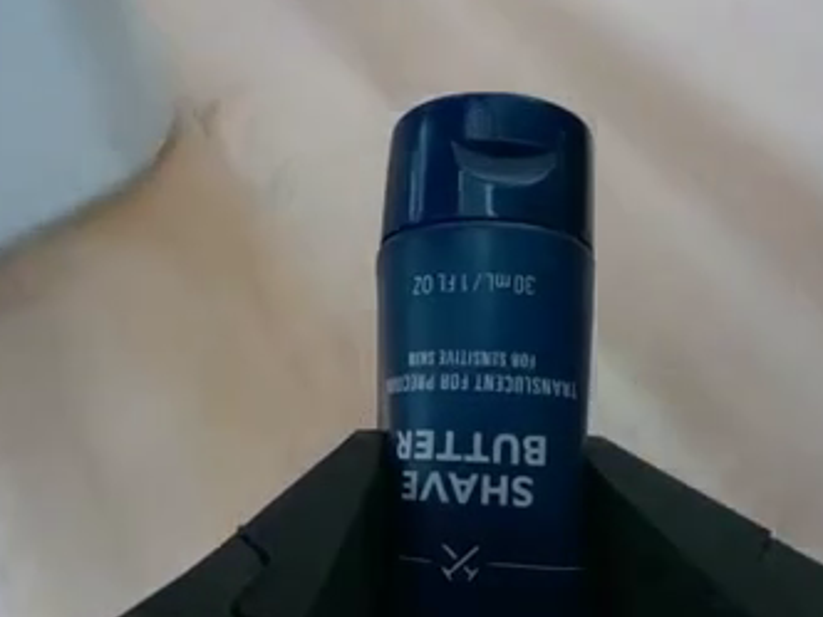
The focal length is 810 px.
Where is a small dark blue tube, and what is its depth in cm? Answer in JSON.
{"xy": [487, 296], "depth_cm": 9.4}
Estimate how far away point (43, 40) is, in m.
0.168
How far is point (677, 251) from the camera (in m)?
0.188
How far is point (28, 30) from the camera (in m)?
0.165
